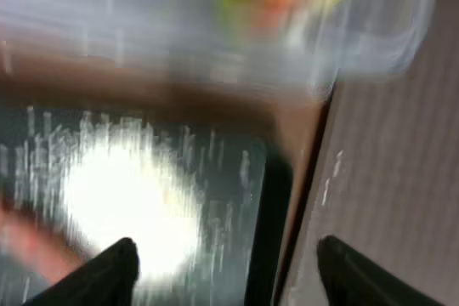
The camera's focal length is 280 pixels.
### The black tray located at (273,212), left of the hand or right of it?
right

### depth from camera for the orange stick
(in cm)
21.0

### Still short of the black tray after the jaws advance 17 centimeters straight ahead?
no

### Exercise: find the lateral displacement from the fingertips to the orange stick. (in cm)
left by 15.3

